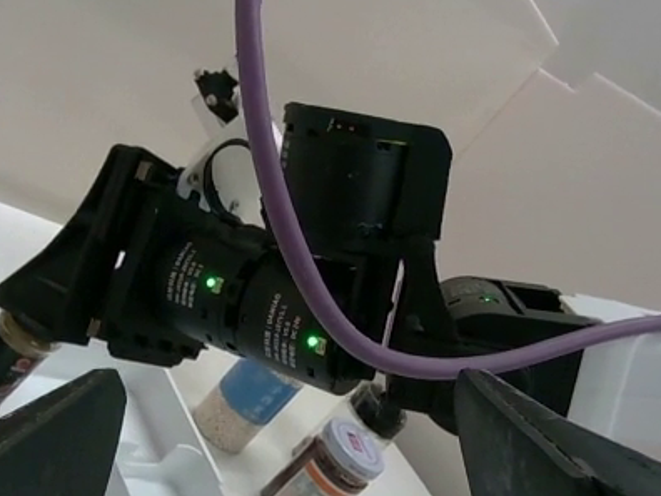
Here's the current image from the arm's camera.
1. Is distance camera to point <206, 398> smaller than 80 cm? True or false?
True
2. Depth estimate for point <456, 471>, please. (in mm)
Depth: 857 mm.
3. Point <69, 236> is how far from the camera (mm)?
Its depth is about 322 mm.
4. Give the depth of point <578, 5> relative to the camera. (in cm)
Its depth is about 91.3 cm.
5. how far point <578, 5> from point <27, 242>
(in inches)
Close to 29.9 in.
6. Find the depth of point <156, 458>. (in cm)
48.8 cm, roughly.
